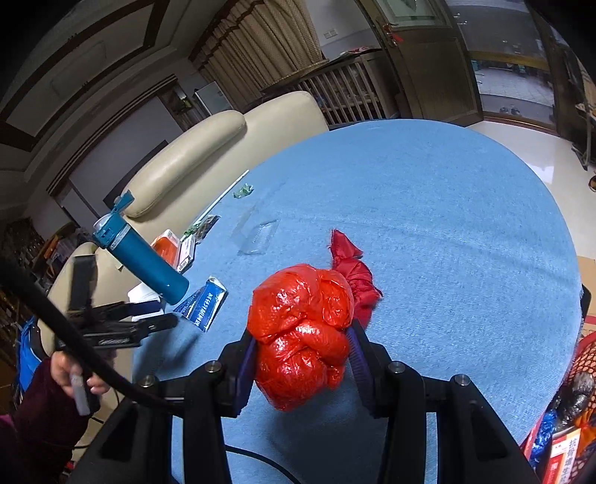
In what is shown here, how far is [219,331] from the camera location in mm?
289

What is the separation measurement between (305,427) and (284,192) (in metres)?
0.431

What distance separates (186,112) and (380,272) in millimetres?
5001

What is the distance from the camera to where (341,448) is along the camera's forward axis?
0.445 feet

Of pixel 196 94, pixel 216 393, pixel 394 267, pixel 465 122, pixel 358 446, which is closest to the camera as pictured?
pixel 216 393

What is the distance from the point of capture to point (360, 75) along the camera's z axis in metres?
1.405

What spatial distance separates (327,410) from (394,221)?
22.8 centimetres

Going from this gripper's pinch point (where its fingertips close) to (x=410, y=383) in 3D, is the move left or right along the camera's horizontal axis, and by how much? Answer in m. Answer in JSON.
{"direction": "right", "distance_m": 0.035}

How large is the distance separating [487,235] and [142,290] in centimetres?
61.9

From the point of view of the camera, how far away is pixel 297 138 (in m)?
0.830

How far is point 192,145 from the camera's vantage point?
60.2cm

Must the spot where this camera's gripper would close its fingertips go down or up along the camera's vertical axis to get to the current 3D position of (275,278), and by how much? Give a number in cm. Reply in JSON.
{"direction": "up", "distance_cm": 2.9}

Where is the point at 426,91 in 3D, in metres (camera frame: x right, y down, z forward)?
(0.975, -1.336, 1.211)

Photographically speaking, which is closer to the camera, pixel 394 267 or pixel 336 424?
pixel 336 424

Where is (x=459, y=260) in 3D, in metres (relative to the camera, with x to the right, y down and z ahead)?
(0.160, -0.001, 0.193)

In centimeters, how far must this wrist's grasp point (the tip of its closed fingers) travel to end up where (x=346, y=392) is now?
9.1

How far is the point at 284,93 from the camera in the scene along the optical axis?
6.678ft

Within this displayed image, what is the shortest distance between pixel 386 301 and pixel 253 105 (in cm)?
422.4

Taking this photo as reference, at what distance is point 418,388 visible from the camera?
59mm

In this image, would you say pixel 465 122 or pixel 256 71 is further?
pixel 256 71

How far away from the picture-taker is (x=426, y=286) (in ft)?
0.646

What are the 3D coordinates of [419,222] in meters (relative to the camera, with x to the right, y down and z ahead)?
(0.144, -0.049, 0.250)

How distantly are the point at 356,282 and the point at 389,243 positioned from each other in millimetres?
83

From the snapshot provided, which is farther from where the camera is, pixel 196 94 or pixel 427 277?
pixel 196 94

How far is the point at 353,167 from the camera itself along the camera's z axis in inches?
16.32

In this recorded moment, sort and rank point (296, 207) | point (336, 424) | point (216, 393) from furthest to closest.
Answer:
1. point (296, 207)
2. point (336, 424)
3. point (216, 393)

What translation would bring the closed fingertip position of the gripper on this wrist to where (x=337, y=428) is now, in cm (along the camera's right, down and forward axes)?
(2.8, 9.9, 2.0)
